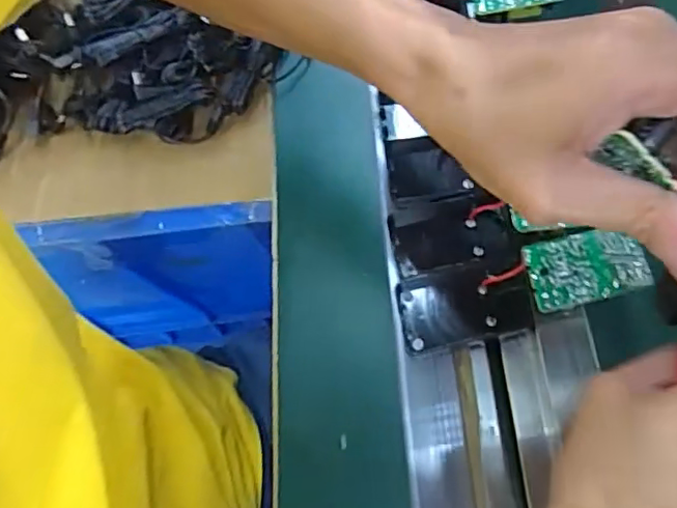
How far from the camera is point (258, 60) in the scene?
0.489 meters

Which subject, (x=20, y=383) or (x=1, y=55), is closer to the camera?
(x=20, y=383)

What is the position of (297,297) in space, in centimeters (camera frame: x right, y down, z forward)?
(-3.1, 3.4, 53.6)

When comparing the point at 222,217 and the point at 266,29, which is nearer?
the point at 266,29

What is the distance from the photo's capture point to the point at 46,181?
512mm

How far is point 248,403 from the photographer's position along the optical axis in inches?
22.02

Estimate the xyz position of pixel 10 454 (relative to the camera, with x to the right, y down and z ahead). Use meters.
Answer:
(-0.156, 0.095, 0.345)

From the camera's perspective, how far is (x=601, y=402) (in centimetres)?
19.4

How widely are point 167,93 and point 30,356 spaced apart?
21.6cm

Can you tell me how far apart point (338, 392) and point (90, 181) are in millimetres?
272

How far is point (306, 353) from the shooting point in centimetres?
54.3

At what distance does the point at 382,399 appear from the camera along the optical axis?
53.7cm

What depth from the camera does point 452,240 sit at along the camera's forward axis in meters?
0.365

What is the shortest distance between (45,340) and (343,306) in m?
0.235

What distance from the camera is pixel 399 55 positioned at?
0.217 m

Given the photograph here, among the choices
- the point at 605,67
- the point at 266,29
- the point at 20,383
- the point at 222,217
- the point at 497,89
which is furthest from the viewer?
the point at 222,217

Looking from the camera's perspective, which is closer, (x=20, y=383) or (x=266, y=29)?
(x=266, y=29)

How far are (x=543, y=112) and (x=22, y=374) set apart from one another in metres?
0.303

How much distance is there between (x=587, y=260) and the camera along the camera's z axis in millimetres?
301

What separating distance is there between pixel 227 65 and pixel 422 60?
322 mm

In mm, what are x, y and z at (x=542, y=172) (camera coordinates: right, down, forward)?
(70, -28, 186)

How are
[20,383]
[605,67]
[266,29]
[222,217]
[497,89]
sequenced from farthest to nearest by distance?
[222,217]
[20,383]
[266,29]
[497,89]
[605,67]

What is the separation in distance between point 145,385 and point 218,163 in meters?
0.178
